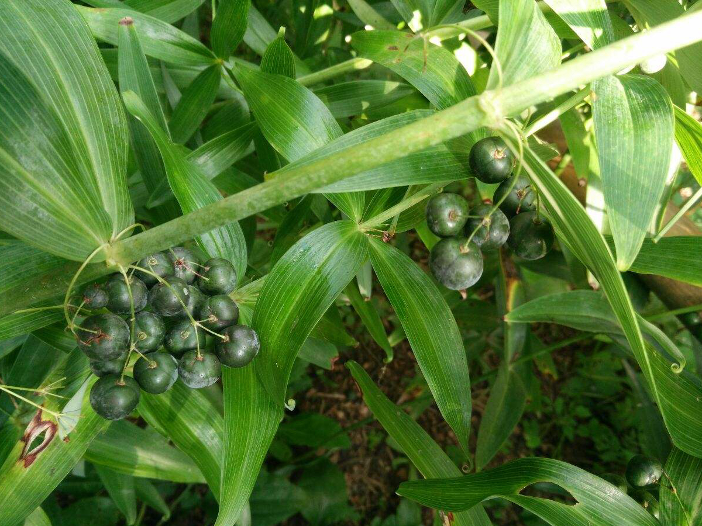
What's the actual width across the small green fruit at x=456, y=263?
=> From the image, the width of the small green fruit at x=456, y=263 is estimated at 1.1 centimetres.
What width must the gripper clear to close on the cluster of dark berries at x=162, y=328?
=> The breadth of the cluster of dark berries at x=162, y=328 is about 3.7 centimetres.
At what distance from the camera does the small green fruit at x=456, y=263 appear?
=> Along the camera's viewing axis, the small green fruit at x=456, y=263 is 15.4 centimetres out.
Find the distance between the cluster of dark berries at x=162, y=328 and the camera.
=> The depth of the cluster of dark berries at x=162, y=328 is 16.3 centimetres.
